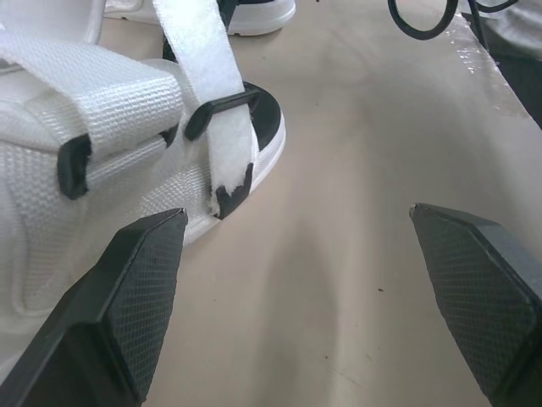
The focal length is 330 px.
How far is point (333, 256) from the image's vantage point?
158 millimetres

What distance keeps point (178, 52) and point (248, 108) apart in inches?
1.49

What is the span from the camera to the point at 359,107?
248 millimetres

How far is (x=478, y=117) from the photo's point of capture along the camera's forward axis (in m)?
0.249

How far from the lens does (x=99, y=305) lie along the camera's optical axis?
0.057 m

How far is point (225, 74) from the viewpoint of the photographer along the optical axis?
0.122 metres

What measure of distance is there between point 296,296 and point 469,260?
84mm

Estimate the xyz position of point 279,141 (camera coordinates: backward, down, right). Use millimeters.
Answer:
(-187, -34, 3)

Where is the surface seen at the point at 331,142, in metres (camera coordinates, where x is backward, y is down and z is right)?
(-0.218, -0.039, 0.038)

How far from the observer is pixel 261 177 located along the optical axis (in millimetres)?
175

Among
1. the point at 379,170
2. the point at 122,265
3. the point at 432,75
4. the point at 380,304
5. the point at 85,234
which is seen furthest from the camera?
the point at 432,75

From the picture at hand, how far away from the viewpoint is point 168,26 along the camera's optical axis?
102 mm

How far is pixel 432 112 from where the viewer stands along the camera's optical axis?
24.9 centimetres

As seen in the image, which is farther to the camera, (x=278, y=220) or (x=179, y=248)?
(x=278, y=220)

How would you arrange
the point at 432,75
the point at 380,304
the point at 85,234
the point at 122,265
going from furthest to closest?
the point at 432,75
the point at 380,304
the point at 85,234
the point at 122,265

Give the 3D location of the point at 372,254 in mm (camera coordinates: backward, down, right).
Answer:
(-159, 25, 47)

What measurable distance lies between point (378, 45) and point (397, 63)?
34 mm

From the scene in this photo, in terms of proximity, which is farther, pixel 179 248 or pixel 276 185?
pixel 276 185

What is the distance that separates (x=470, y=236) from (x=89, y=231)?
3.79 inches

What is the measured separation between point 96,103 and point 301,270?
108 mm

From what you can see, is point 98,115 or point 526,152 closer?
point 98,115

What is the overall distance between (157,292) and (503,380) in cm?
7.3

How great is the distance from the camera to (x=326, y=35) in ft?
1.080
